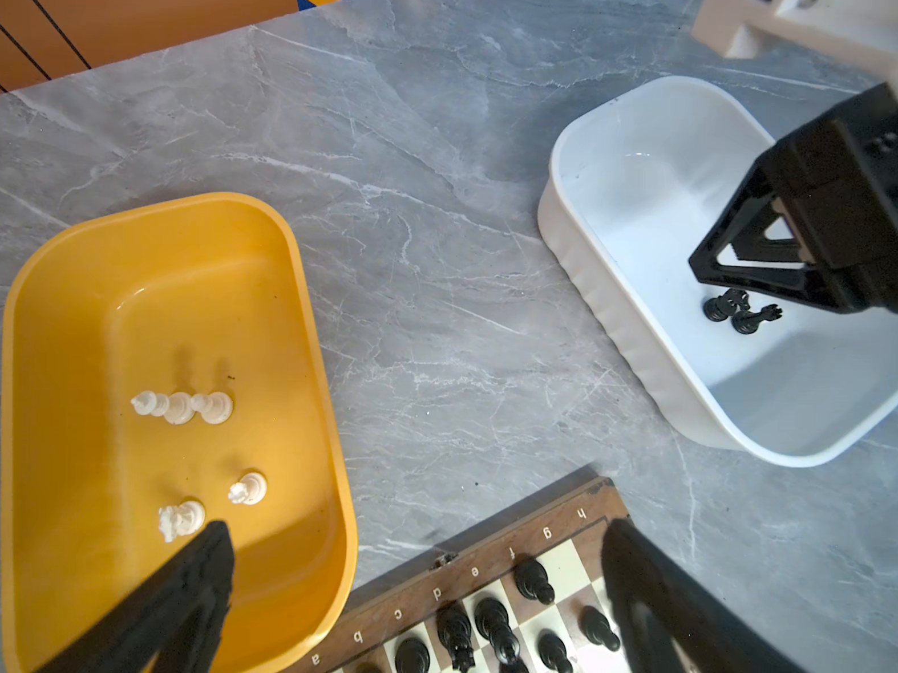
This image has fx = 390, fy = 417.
From the camera's view, to reach the glossy white plastic tub at pixel (784, 393), which way must the board at pixel (560, 534) travel horizontally?
[a] right [b] left
-> [a]
When the board at pixel (560, 534) is moved to the yellow plastic tub at pixel (161, 300), does it go right or left in the photo?
[a] left [b] right
-> [a]
Would the gripper's fingertips be short of the yellow plastic tub at pixel (161, 300) after a 300 millimeters push forward?
[a] Yes [b] No
-> [b]
Taking the board at pixel (560, 534) as the starting point, is the glossy white plastic tub at pixel (784, 393) up or down in the frame?
[a] up [b] down
-> [a]
Which vertical direction in the frame gets the yellow plastic tub at pixel (161, 300) over to the board at pixel (560, 534)?
[a] up [b] down
-> [b]
